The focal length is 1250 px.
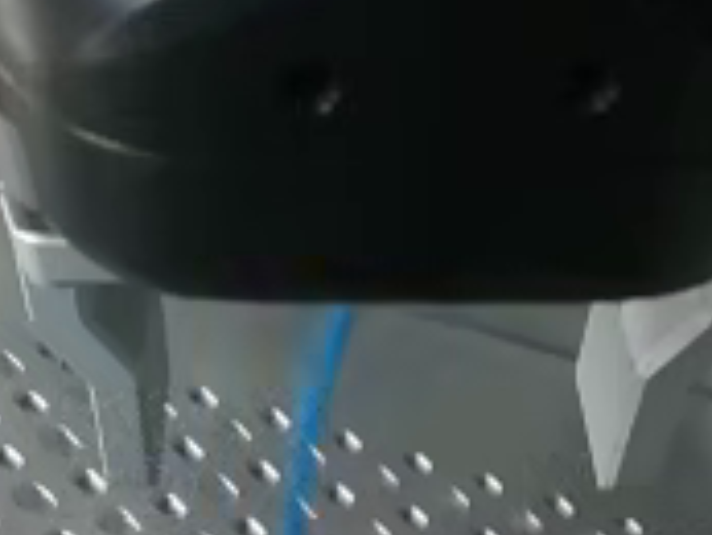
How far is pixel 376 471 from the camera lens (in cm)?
32.0

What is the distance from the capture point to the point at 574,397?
1.216ft

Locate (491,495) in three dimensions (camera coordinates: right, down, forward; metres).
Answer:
(0.036, 0.060, 0.326)

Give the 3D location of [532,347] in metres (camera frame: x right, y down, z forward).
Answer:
(0.054, 0.025, 0.384)

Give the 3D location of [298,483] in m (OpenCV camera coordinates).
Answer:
(-0.014, 0.054, 0.308)

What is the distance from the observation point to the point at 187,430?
310mm

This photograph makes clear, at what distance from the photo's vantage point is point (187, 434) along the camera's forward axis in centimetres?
31.0

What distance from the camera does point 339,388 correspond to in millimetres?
341

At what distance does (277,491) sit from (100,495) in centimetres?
4.5

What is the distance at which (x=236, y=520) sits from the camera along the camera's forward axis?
0.959 feet

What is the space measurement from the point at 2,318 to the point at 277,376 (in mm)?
74

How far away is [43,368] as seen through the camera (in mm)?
311

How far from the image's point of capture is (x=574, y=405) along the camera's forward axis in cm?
36.8

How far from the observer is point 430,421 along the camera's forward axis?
342mm
